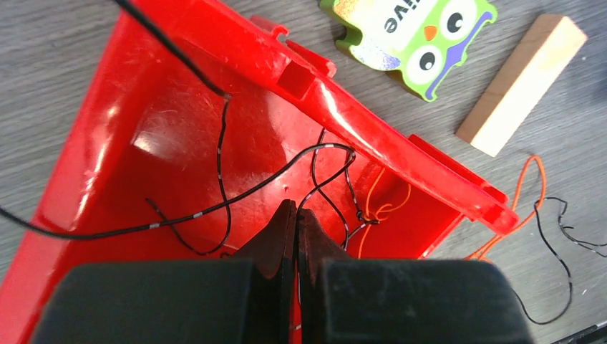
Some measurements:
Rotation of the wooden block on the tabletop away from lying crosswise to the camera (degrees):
61
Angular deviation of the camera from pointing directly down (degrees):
33
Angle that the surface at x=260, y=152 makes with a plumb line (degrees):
89
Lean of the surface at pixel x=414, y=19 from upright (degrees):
89
